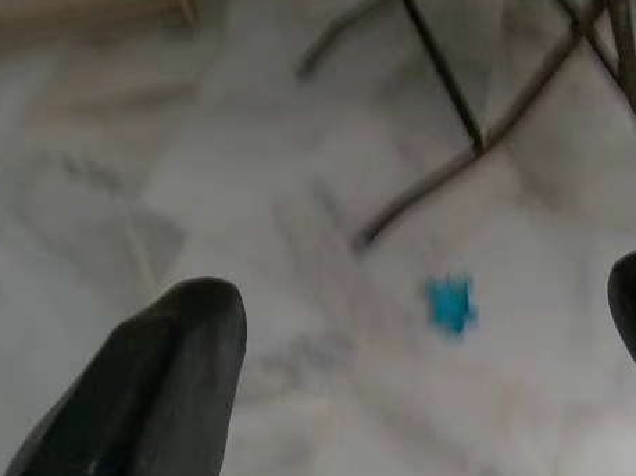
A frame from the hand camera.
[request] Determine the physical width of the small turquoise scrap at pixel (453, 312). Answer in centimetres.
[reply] 6.2 cm wide.
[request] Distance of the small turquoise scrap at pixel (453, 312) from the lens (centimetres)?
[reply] Its depth is about 79.8 cm.
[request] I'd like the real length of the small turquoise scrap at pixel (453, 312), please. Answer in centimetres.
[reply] It comes to about 9.1 cm.
